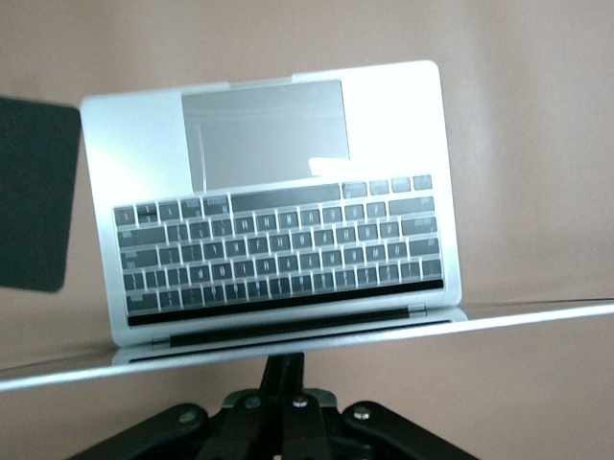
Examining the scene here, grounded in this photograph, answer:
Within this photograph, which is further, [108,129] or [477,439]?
[477,439]

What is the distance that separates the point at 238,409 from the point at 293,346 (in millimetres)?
162

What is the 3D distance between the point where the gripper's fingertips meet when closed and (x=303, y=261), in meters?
0.157

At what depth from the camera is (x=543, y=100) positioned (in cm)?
32.3

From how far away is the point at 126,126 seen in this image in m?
0.310

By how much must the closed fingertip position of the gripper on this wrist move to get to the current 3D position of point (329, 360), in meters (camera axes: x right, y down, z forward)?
(0.027, 0.049, 0.161)

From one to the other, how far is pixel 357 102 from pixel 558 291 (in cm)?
24.5

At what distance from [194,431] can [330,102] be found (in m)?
0.273

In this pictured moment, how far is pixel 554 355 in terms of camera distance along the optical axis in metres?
0.329

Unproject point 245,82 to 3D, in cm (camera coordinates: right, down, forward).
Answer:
(-5.5, -12.9, 31.5)

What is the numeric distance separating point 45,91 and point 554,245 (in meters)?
0.460

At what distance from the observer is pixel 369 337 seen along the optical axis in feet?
1.005

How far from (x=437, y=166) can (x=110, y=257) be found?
11.38 inches

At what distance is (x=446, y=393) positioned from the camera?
32.8 cm

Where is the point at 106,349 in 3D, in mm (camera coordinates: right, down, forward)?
(-177, 100, 321)

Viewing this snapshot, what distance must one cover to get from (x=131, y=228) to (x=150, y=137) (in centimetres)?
7.8

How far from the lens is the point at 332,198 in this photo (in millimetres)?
316

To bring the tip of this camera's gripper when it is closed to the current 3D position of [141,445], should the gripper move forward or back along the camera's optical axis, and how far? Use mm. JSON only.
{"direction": "back", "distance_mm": 68}

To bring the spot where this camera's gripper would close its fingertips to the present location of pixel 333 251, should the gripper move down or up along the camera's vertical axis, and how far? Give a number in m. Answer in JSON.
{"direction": "up", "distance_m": 0.047}

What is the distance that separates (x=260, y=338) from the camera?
0.313m

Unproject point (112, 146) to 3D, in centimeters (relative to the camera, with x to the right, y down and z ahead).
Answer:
(-16.6, -7.4, 31.0)

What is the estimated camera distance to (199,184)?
0.313 m

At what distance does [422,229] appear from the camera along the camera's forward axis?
1.046ft
